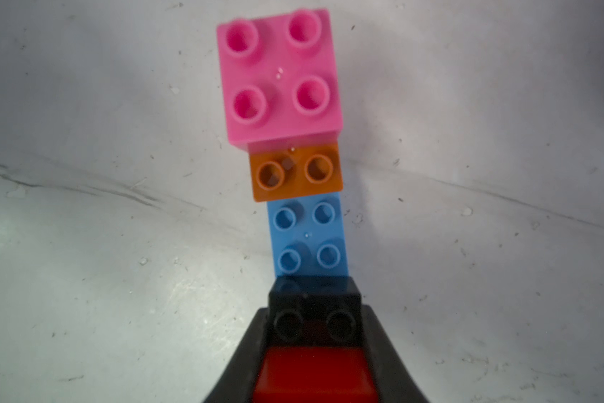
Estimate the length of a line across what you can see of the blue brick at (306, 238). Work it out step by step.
Actual size ≈ 3.0 cm
Edges: (271, 243), (344, 234)
Size in the image = √((344 - 271)² + (243 - 234)²) = 74 px
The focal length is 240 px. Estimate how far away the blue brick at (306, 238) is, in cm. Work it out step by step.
Distance = focal length · actual size / size in the image = 240 · 3.0 / 74 = 9.7 cm
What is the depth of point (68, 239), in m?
0.12
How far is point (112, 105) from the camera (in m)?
0.13
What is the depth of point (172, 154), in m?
0.12
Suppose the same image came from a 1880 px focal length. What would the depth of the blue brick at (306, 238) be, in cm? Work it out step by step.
Distance = focal length · actual size / size in the image = 1880 · 3.0 / 74 = 76.2 cm
